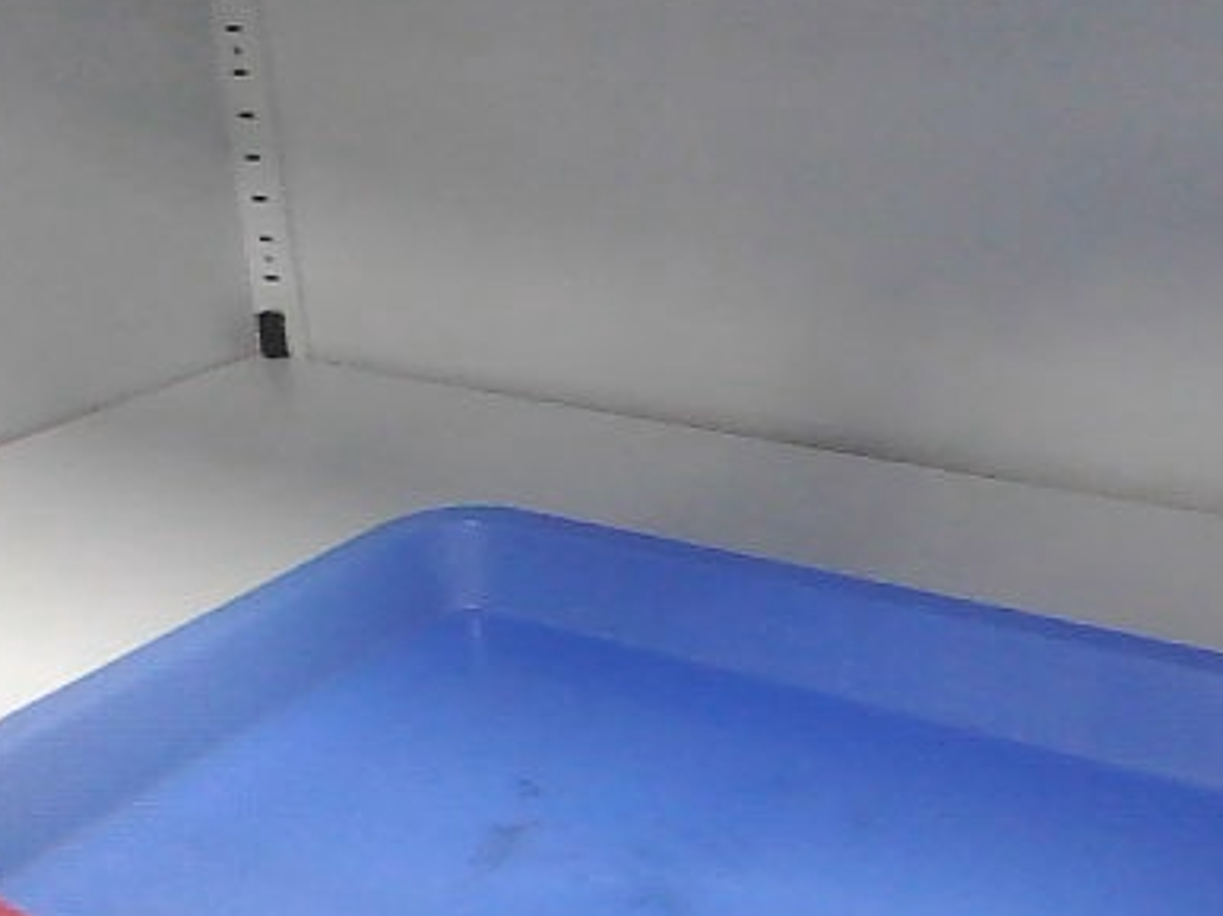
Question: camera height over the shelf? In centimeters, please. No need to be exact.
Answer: It's 23 centimeters up.

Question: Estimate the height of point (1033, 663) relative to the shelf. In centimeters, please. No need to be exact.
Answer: Its height is 2 centimeters.

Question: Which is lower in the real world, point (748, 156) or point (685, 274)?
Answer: Point (685, 274) is lower.

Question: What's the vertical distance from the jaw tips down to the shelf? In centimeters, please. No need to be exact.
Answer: I'd estimate 14 centimeters.

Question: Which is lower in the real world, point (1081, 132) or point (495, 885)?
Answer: Point (495, 885) is lower.

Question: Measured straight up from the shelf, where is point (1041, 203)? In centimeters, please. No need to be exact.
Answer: Its height is 11 centimeters.

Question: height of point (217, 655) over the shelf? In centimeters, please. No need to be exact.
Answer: Its height is 3 centimeters.

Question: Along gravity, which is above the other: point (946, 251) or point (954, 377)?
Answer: Point (946, 251) is higher.

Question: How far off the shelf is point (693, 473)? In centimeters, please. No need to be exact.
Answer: Its height is 0 centimeters.

